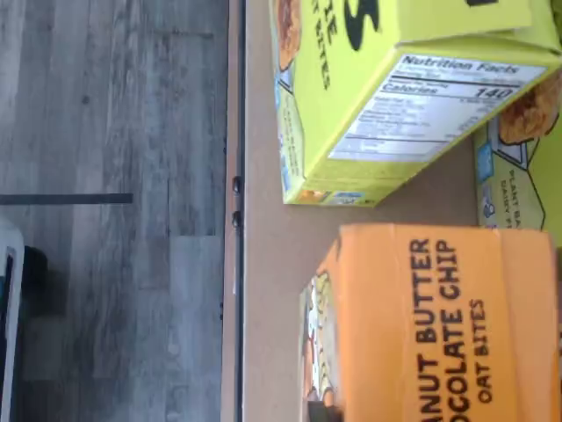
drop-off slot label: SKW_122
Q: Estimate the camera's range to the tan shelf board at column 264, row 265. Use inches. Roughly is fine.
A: 10 inches
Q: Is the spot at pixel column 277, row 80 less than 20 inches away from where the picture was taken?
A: yes
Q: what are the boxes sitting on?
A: a flat tan surface
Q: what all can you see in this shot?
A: An orange box of oat bites, some yellow-green boxes, a tan surface and a grey wood-look floor.
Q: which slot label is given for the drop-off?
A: The drop-off slot label is SKW_122.
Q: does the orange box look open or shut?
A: The orange box looks shut on the side we can see.
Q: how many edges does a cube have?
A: A cube has 12 edges.
